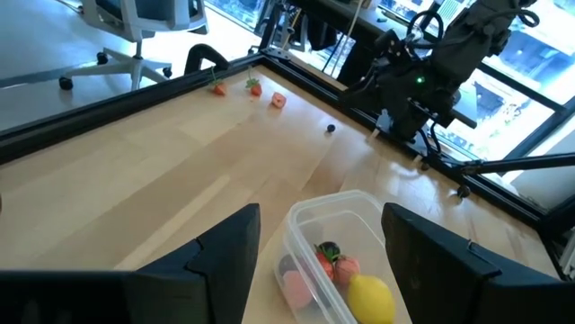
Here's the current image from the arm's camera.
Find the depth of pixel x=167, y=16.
149.5cm.
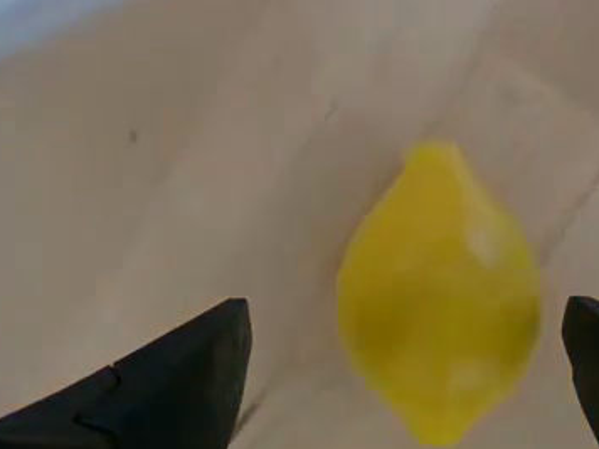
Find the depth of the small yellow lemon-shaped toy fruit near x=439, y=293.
11.0cm.
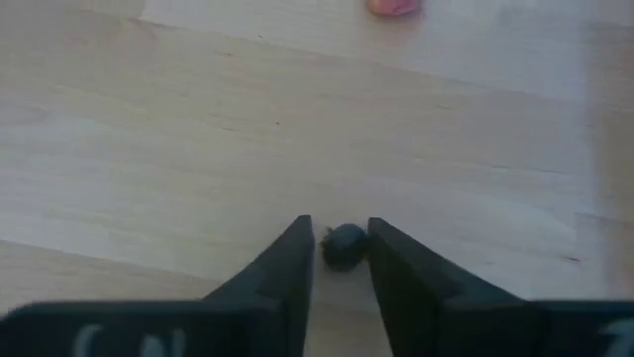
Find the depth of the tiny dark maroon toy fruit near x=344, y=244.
9.8cm.
